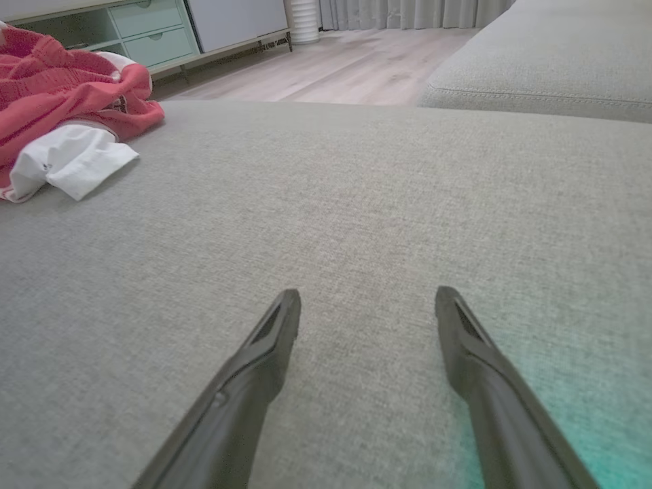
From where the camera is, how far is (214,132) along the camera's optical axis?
29.2 centimetres

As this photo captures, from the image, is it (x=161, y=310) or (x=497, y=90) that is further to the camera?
(x=497, y=90)

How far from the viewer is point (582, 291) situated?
0.335 ft

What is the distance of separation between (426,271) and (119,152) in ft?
0.75

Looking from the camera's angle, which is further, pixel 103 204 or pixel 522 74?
pixel 522 74

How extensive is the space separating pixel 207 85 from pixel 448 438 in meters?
2.59

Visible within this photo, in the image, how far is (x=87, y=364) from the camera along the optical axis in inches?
4.78

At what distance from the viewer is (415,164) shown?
0.19m

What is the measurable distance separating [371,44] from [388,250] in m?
3.21

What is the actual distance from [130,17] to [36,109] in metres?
2.12

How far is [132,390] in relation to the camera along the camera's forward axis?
0.357ft

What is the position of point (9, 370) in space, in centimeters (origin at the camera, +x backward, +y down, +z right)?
(-12.8, 4.6, -11.7)

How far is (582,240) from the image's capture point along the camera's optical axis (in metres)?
0.12

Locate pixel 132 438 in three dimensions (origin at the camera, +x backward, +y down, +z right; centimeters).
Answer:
(-9.7, 5.6, -5.6)

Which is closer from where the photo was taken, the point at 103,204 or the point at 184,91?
the point at 103,204

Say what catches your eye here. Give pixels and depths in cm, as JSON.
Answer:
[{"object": "garment", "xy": [15, 102], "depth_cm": 24.5}, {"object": "low cabinet", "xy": [152, 27], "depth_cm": 198.4}]

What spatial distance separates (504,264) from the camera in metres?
0.12

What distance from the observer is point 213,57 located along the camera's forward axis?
2.62 metres
